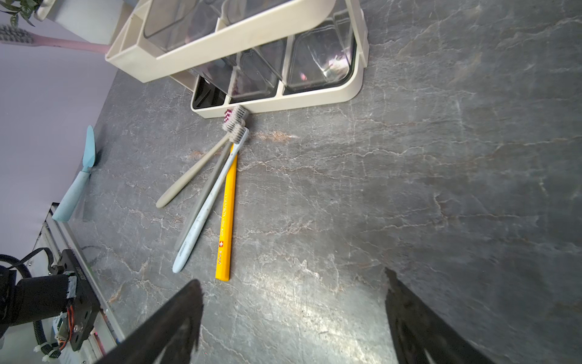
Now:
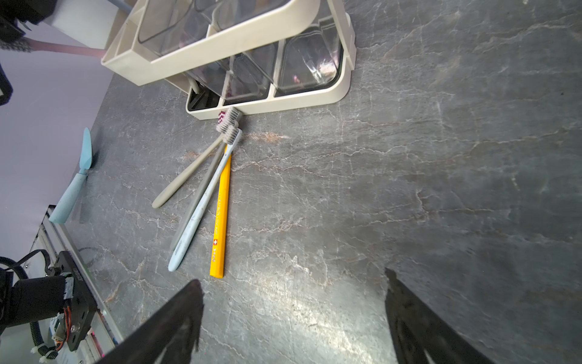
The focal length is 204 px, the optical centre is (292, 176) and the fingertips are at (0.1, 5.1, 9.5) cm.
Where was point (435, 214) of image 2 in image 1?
[455, 219]
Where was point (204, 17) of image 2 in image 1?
[213, 10]
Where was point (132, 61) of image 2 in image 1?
[137, 57]
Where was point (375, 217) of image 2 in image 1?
[389, 221]
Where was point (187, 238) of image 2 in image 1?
[192, 239]
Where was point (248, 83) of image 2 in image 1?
[256, 80]
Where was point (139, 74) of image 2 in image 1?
[144, 70]
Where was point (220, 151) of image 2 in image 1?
[226, 150]
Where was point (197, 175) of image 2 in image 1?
[202, 175]
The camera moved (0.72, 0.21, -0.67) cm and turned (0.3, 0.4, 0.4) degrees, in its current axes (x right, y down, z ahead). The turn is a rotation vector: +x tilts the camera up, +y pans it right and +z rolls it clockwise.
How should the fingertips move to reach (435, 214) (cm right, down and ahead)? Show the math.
In image 1: (455, 219)
Lens distortion: small
With the camera's turn undone = (455, 219) rotated by (-0.3, -0.4, -0.4) degrees = (453, 219)
Disparity in x = 453 − 435 = 18 px
Pixels from centre = 453 − 292 = 161 px
Depth = (focal length × move right − pixels from centre × move ahead) ÷ disparity = (204 × 0.72 − 161 × (-0.67)) ÷ 18 = (146.88 − (-107.87)) ÷ 18 = 254.75 ÷ 18 = 14.2 cm
Right of the camera ≈ 10.0 cm
Down from the camera ≈ 2.5 cm
From the fingertips = (right, down, depth) − fingertips = (10.0, 2.5, 14.2) − (0.1, 5.1, 9.5) = (9.9, -2.6, 4.7) cm
Between the fingers? no
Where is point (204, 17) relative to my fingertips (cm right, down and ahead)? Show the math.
In image 1: (213, 10)
Lens distortion: small
With the camera's turn undone = (213, 10) rotated by (-0.3, -0.4, -0.4) degrees = (211, 12)
Disparity in x = 211 − 204 = 7 px, too small to triangulate
Depth by eye ≈ 15.6 cm
Right of the camera ≈ -6.8 cm
Down from the camera ≈ -11.4 cm
From the fingertips = (right, down, depth) − fingertips = (-6.8, -11.4, 15.6) − (0.1, 5.1, 9.5) = (-6.9, -16.5, 6.1) cm
Between the fingers? no
